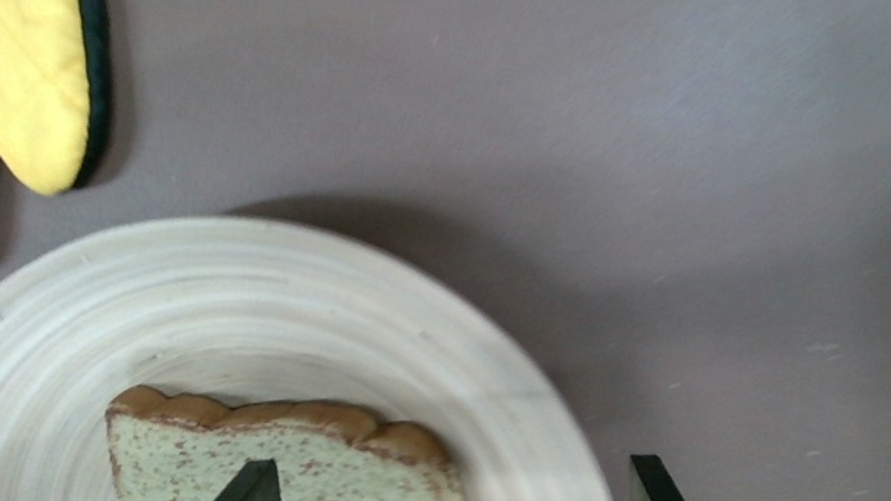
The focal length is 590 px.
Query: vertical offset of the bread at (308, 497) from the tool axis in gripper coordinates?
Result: 4.7 centimetres down.
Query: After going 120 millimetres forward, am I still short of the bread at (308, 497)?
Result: No.
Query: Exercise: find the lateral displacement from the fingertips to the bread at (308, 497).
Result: 6.3 centimetres to the left.
